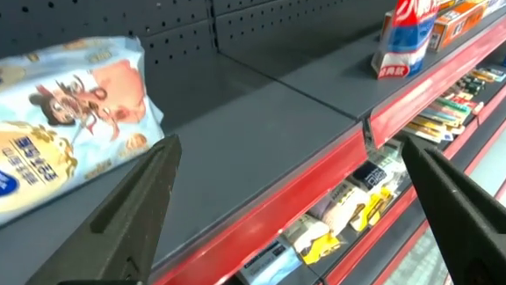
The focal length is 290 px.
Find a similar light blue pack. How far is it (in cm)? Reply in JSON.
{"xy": [67, 119], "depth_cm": 23.4}
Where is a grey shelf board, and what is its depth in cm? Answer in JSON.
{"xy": [254, 127], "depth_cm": 33.2}
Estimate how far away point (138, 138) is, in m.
0.285
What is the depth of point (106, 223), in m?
0.085
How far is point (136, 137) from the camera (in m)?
0.282
